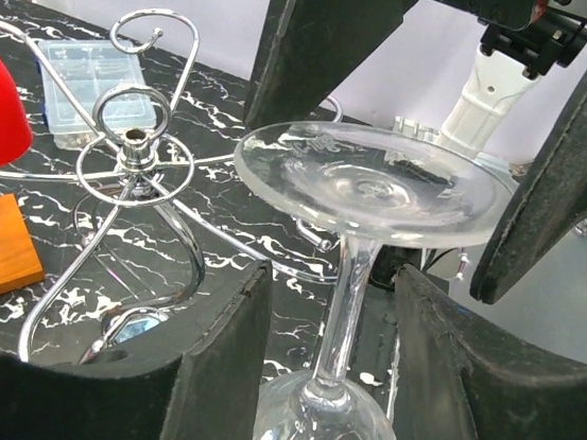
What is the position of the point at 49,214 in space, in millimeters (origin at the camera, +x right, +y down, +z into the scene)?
(-297, -7, 591)

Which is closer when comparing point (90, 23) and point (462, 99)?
point (462, 99)

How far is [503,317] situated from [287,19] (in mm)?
622

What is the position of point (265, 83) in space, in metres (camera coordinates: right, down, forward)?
(-0.007, -0.036, 0.120)

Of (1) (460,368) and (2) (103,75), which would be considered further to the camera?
(2) (103,75)

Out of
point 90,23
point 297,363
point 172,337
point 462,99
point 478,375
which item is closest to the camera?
point 478,375

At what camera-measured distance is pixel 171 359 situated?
0.239 feet

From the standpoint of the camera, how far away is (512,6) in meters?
0.131

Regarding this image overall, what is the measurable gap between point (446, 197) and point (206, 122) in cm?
69.2

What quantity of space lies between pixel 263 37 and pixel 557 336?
0.669m

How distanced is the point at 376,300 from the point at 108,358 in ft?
1.825

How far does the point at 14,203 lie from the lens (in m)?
0.568

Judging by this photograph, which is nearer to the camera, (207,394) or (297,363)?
(207,394)

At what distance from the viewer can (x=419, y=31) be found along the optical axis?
28.62 inches

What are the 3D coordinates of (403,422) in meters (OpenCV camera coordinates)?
(0.125, 0.229, 0.508)

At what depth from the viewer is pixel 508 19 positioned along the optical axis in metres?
0.135

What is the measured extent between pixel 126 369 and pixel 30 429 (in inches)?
0.96

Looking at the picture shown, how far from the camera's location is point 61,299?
1.726 ft

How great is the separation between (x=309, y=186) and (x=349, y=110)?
803mm

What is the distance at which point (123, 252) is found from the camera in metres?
0.578

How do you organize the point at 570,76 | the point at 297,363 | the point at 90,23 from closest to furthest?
the point at 297,363 < the point at 570,76 < the point at 90,23

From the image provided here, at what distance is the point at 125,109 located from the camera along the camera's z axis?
2.247 feet

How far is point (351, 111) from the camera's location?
0.873 metres
